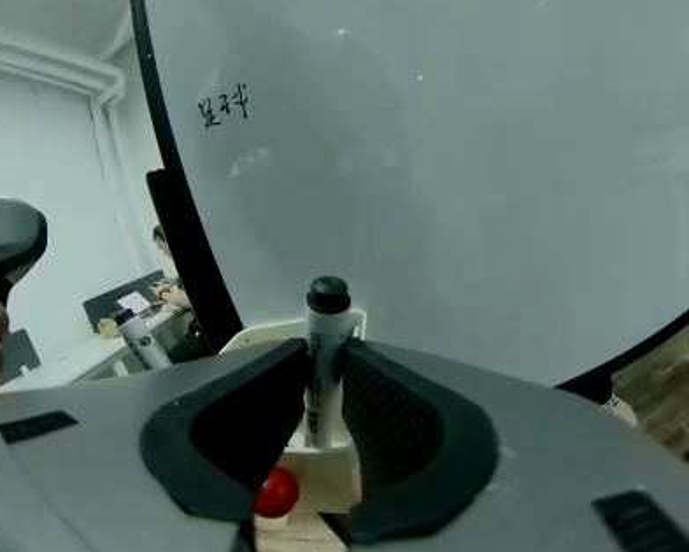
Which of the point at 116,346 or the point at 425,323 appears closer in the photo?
the point at 425,323

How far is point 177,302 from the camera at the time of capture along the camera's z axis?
1629 mm

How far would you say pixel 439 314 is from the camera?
0.210 metres

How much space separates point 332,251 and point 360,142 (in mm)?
83

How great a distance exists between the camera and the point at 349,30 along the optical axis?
13.7cm

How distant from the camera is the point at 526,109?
5.70 inches

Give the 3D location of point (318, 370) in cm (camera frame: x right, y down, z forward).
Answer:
(-1.0, 3.9, 10.8)

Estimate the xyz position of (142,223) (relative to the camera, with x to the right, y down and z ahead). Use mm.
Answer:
(-1774, -392, 1930)

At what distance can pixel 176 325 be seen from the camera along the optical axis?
1577mm

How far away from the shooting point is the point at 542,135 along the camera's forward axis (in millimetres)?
150

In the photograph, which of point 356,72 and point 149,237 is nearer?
point 356,72

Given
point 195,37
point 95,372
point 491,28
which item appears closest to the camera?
point 491,28

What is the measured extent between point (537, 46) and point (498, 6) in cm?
4.2

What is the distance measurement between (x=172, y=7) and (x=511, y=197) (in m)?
0.337

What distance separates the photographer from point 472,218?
7.07 inches

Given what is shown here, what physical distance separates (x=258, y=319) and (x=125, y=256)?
2.316 m

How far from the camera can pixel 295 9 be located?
0.435ft

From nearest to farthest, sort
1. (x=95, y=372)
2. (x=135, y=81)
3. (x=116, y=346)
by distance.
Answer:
(x=95, y=372) → (x=116, y=346) → (x=135, y=81)

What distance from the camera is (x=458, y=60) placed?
138 mm

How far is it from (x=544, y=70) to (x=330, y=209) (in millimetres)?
194

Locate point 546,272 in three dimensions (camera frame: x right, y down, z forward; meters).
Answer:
(0.160, 0.004, 0.187)

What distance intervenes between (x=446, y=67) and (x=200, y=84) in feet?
0.639

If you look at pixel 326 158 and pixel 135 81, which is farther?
pixel 135 81
